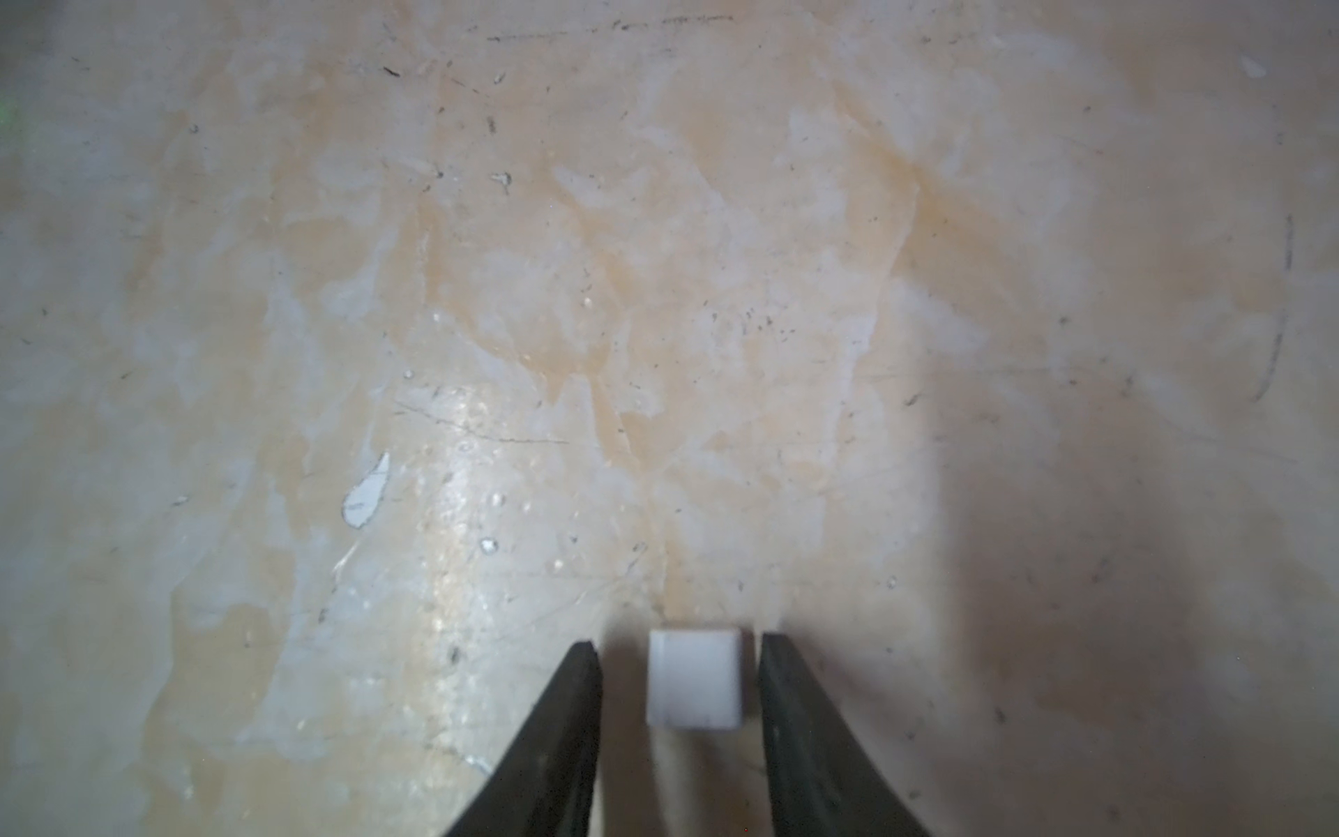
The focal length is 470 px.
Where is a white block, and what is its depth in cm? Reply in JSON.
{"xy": [694, 699], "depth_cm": 9.3}
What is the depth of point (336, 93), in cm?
13.8
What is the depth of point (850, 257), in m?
0.12
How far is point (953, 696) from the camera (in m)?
0.10
